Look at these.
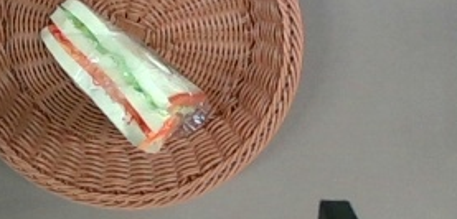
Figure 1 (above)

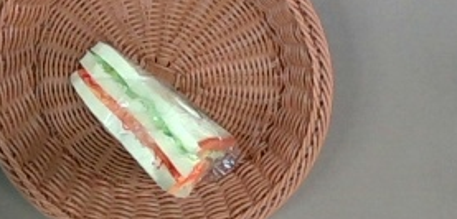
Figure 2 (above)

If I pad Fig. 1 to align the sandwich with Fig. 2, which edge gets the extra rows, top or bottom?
Top
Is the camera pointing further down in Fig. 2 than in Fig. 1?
No
